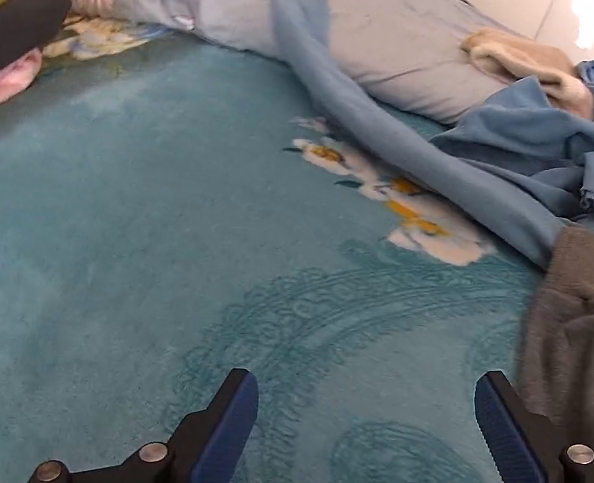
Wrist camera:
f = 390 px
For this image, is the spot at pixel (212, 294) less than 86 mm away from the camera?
no
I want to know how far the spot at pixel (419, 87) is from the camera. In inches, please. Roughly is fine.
14 in
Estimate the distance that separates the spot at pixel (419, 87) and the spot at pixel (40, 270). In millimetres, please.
363 mm
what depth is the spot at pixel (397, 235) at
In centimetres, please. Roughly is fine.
24 cm
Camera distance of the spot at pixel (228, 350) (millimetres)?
164 mm
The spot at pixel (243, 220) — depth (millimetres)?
226 mm
